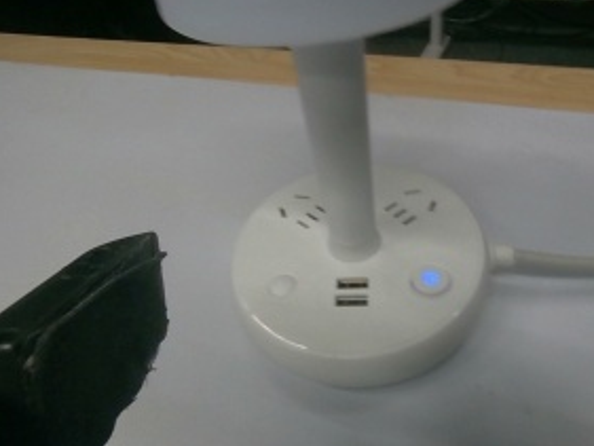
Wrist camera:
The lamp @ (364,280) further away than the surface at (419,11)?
yes

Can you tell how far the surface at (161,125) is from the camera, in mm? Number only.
368

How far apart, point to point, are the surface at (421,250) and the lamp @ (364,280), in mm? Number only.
29

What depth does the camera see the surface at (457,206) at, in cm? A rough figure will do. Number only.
21

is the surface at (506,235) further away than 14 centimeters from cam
yes

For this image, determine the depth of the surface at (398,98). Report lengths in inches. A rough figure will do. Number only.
13

